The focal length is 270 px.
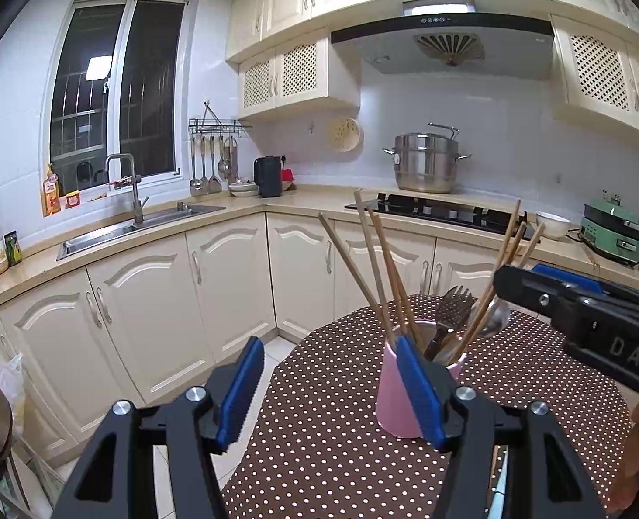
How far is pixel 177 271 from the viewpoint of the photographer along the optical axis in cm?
95.1

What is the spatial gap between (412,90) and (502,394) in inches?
55.94

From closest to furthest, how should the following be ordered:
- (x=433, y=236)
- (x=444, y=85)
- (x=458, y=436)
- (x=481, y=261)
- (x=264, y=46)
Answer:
(x=458, y=436) < (x=481, y=261) < (x=433, y=236) < (x=444, y=85) < (x=264, y=46)

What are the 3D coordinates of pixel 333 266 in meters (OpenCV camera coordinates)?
(0.057, 0.028, 1.100)

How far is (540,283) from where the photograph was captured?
0.327 feet

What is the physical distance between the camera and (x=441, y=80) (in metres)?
1.039

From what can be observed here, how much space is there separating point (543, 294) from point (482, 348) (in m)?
0.331

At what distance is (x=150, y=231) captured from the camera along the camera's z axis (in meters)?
0.838

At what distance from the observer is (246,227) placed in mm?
1192

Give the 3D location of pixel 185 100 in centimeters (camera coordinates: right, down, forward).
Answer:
(-82.0, -97.3, 128.0)

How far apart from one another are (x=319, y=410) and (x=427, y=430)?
24.5cm

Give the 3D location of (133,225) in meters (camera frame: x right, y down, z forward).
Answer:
(-0.864, -0.167, 1.028)

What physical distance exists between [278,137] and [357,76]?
2.477 feet

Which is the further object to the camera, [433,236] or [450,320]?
[433,236]

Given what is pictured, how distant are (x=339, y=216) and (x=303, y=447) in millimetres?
859

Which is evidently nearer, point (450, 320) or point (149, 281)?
point (450, 320)

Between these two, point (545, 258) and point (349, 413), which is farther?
point (545, 258)

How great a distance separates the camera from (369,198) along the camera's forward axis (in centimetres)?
136.9

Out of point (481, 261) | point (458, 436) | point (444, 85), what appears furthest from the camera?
point (444, 85)

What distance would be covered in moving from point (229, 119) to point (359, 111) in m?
0.843

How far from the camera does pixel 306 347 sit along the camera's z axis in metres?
0.397

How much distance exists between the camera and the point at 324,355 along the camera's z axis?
37.9 centimetres

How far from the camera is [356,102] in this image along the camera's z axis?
52.06 inches
